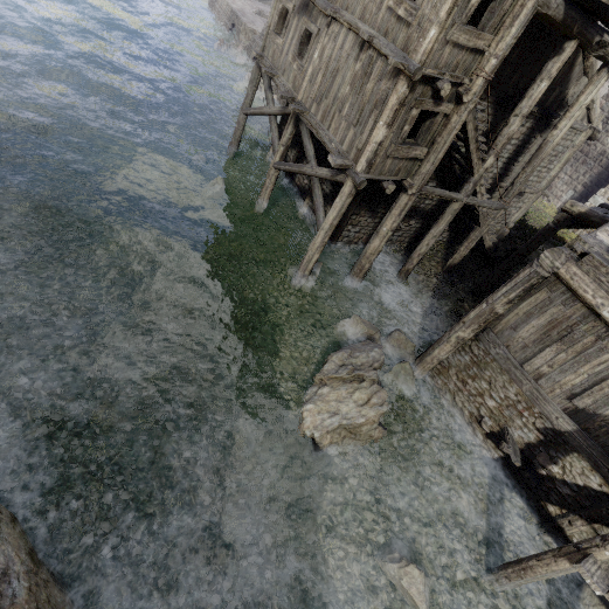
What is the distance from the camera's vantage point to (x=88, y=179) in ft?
45.7

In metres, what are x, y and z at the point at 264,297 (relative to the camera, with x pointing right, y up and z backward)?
(-1.39, 0.22, -12.80)

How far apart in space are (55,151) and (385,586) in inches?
697

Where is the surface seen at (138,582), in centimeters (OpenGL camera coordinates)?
(-294, -493, -631)

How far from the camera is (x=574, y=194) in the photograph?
23311mm

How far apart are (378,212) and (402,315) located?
4.42 metres

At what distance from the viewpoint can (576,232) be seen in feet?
71.7

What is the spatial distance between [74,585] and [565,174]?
29.4m

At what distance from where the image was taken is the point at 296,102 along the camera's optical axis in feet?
44.0

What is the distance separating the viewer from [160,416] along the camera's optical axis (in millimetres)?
8562

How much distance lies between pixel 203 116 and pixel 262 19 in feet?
72.3

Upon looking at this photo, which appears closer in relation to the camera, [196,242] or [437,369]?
[437,369]

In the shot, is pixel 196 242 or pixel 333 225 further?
pixel 196 242

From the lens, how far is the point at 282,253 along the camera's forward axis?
49.0ft

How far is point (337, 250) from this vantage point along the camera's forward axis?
16.1 m

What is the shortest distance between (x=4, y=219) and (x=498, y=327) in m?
14.7

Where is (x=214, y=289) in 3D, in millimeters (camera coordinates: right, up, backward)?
(-3008, 484, -12267)

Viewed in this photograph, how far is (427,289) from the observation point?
15702 millimetres

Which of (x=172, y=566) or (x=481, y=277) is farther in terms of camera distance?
(x=481, y=277)

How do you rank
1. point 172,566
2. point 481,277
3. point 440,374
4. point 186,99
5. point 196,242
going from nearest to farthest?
point 172,566 → point 440,374 → point 196,242 → point 481,277 → point 186,99

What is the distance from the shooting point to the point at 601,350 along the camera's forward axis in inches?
334

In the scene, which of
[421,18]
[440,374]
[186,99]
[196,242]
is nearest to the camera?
[421,18]

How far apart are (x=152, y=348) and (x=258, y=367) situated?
2.95m
